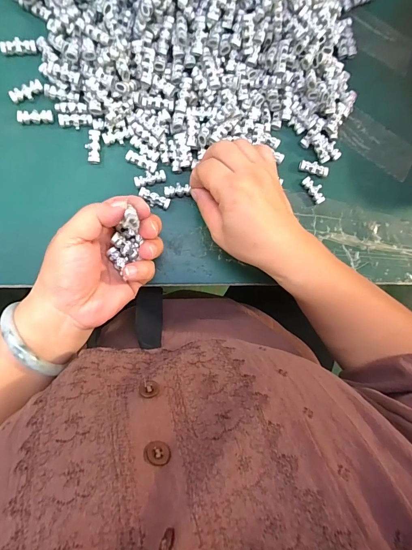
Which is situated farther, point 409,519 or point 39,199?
point 39,199

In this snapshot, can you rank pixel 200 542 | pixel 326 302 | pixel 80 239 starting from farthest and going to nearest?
1. pixel 326 302
2. pixel 80 239
3. pixel 200 542

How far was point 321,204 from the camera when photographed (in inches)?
13.43

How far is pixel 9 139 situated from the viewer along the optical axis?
29.7 centimetres

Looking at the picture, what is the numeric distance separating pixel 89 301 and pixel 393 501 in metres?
0.22

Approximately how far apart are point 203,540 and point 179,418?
0.06 metres

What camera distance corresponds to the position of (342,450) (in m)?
0.18

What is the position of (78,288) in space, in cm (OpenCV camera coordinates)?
(-9.2, 1.0, 23.4)

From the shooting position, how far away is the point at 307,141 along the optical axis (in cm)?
33.7

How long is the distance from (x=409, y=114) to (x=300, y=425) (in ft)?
1.20

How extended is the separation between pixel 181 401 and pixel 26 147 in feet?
0.87

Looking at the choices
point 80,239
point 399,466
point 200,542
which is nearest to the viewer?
point 200,542

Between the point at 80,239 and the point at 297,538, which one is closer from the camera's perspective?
the point at 297,538

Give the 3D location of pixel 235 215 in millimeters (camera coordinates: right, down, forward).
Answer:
(23, -46, 254)

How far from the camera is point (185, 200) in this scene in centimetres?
32.0

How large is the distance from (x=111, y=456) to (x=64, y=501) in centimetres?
2.7

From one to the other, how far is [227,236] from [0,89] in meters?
0.25

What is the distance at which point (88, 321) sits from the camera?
9.74 inches

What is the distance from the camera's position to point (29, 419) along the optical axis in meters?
0.19

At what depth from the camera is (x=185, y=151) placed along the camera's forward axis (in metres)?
0.31

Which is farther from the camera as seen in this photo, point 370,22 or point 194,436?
point 370,22

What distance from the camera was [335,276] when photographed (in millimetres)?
279

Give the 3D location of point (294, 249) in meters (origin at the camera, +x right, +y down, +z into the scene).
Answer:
(0.073, -0.021, 0.267)
